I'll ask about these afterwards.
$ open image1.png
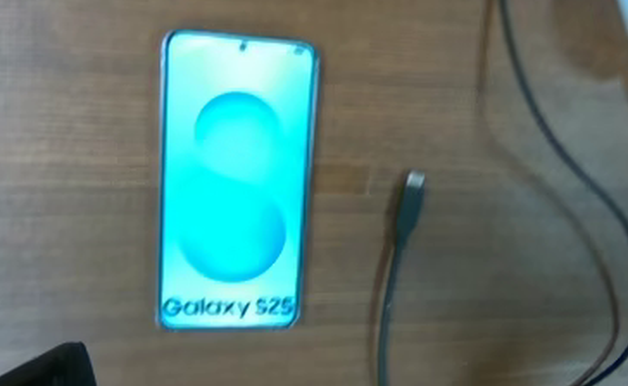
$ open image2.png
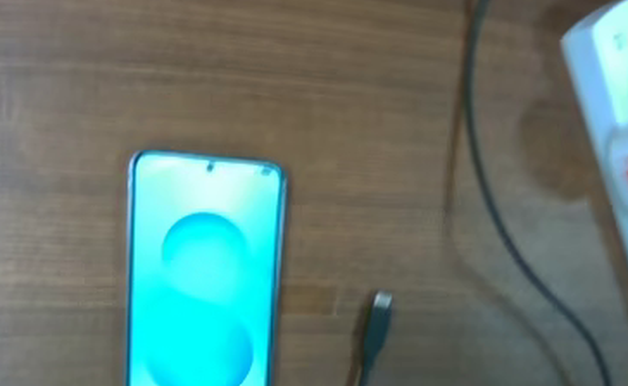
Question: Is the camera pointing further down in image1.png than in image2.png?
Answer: yes

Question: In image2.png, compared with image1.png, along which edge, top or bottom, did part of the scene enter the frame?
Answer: top

